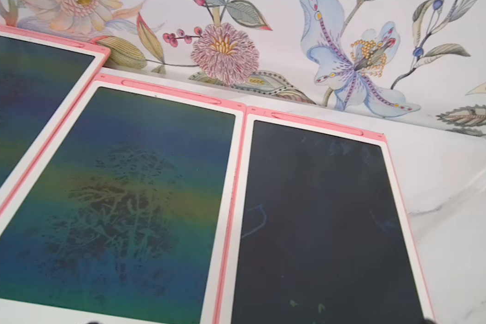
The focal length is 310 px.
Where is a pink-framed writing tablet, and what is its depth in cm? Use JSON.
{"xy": [322, 309], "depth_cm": 26.0}
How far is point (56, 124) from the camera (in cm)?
32.5
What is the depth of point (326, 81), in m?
0.441
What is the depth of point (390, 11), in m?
0.368
